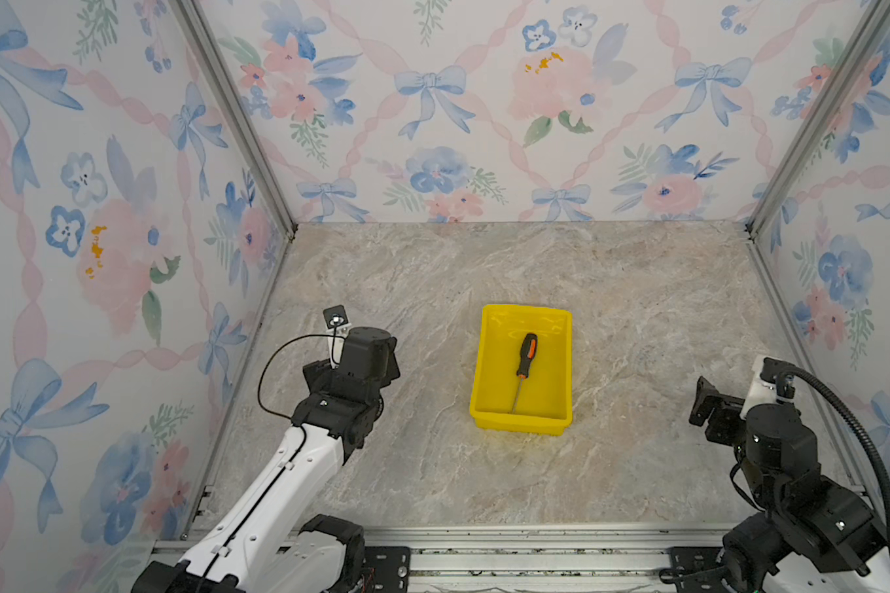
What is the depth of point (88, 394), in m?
0.636
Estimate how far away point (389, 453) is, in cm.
87.6
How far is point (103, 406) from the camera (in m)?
0.662
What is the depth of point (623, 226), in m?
1.228
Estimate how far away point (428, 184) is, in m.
1.169
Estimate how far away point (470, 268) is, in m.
1.147
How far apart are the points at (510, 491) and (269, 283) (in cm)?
75.3
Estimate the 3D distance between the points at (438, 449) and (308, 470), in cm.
39.2
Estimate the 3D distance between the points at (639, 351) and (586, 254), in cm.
27.3
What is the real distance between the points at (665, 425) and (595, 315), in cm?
26.4
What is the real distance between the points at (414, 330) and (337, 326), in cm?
33.0
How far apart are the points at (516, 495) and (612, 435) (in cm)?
20.7
